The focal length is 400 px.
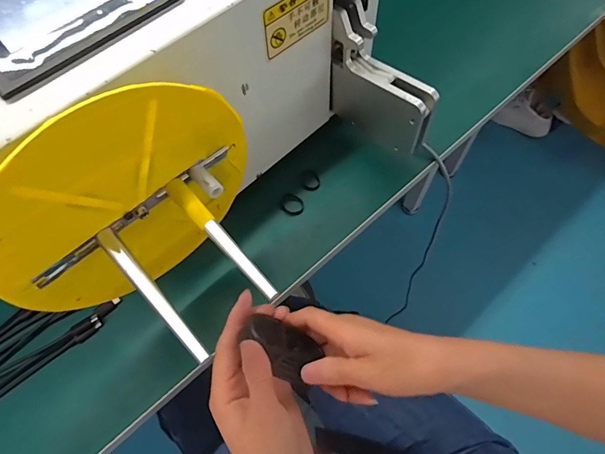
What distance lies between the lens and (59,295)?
29.1cm

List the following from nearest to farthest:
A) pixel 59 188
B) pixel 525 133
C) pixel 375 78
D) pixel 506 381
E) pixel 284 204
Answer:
pixel 59 188, pixel 506 381, pixel 375 78, pixel 284 204, pixel 525 133

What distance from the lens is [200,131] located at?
284 mm

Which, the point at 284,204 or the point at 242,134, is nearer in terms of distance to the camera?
the point at 242,134

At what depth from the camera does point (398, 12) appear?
958 mm

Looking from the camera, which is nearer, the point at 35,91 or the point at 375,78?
the point at 35,91

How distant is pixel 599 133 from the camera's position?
1.144m

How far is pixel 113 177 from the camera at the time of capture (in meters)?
0.253

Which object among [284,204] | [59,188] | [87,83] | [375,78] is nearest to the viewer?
[59,188]

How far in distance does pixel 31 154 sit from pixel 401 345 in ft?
0.856

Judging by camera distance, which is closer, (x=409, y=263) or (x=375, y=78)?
(x=375, y=78)

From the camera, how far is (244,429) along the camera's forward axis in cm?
27.9

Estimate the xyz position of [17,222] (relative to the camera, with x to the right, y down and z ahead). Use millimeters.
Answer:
(-166, -3, 225)

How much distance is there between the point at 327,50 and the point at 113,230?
0.280m

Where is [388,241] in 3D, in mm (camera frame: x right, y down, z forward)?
(292, 47, 1363)

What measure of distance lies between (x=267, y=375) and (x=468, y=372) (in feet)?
0.463

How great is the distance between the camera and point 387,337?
294 millimetres

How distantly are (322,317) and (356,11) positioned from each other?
0.958 ft

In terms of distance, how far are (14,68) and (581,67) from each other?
1226 mm

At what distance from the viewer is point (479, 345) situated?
0.300 meters

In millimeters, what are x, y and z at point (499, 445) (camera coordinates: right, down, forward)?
(233, 258, 493)

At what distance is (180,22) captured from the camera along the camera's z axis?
0.274m

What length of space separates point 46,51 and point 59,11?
30 millimetres
